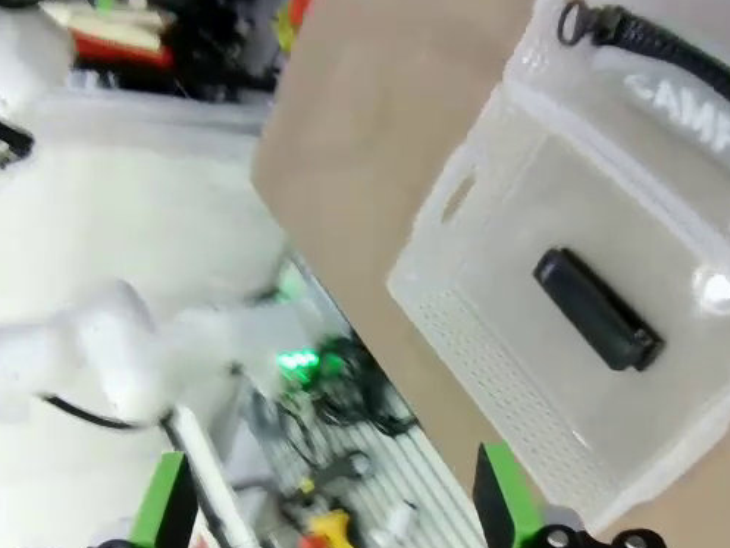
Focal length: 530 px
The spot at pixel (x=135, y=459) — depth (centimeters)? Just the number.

242.1

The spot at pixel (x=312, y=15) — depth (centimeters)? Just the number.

70.9

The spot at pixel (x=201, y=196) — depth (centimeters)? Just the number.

174.7

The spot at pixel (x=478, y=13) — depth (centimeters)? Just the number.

49.8

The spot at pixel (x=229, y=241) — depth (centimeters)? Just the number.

193.8

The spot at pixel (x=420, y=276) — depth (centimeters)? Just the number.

51.2

